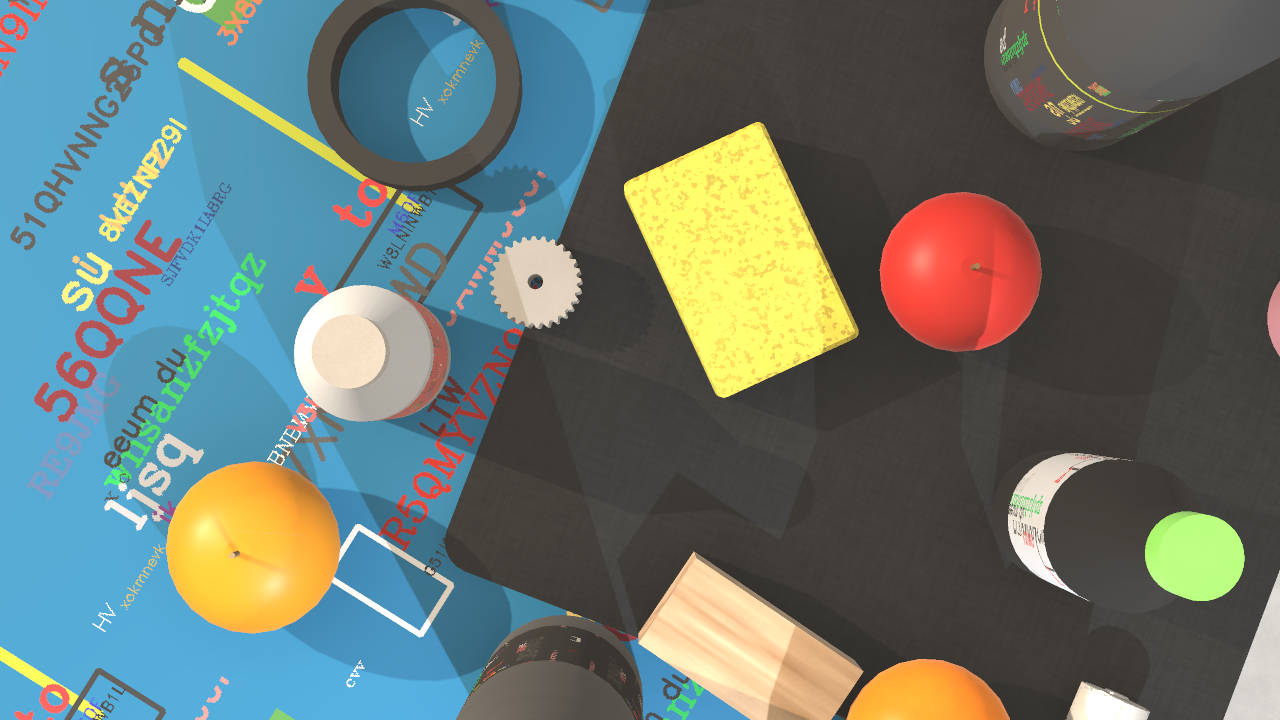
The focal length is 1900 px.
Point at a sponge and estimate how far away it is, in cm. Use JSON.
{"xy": [740, 260], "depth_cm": 85.7}
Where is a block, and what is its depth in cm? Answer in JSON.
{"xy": [746, 648], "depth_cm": 85.3}
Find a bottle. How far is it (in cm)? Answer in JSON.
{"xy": [371, 354], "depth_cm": 76.8}
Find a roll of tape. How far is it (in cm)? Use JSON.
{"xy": [418, 173], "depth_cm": 87.0}
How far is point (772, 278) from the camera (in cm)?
85.7
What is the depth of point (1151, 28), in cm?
65.7
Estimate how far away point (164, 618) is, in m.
0.891
